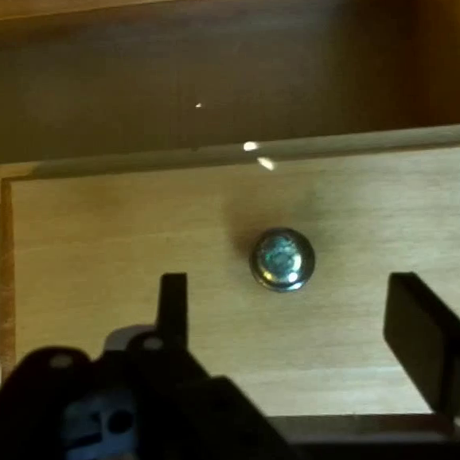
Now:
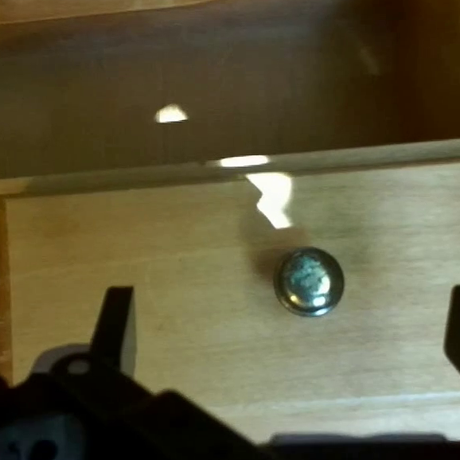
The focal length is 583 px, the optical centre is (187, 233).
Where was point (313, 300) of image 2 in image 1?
[284, 277]
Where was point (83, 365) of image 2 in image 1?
on the gripper
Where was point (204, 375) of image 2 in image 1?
hidden
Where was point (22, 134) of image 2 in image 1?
[44, 122]
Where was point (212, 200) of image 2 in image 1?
[200, 183]
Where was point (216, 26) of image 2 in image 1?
[229, 16]
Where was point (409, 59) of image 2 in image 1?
[419, 46]
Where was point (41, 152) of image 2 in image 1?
[62, 138]
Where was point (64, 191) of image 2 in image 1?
[65, 174]
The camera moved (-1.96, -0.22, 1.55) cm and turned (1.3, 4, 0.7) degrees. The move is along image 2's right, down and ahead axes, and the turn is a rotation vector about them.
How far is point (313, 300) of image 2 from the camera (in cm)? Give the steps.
Same point in image 1: (284, 277)
Lens distortion: small
Without the rotation = (284, 277) rotated by (-1.3, -4, -0.7) degrees = (243, 289)
Parallax in x = 243 - 313 = -70 px
Pixels from centre = 243 - 187 = 56 px
Depth = (focal length × move right - pixels from centre × move ahead) / parallax = (583 × (-1.96) - 56 × 1.55) / (-70) = (-1142.68 - 86.8) / (-70) = -1229.48 / (-70) = 17.6 cm
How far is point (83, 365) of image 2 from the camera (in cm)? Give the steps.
Same point in image 1: it moves with the camera, so can't triangulate
Depth by eye ≈ 11.3 cm
